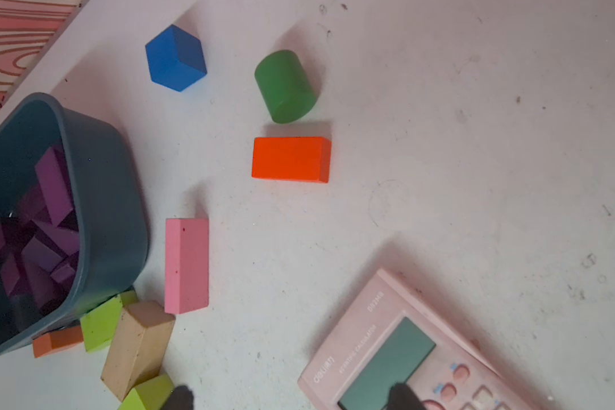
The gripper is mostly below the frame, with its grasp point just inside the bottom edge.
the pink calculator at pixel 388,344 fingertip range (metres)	0.117
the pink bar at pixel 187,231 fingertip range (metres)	0.189
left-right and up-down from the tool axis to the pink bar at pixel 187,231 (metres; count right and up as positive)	-0.073, -0.056
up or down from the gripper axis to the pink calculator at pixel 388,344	down
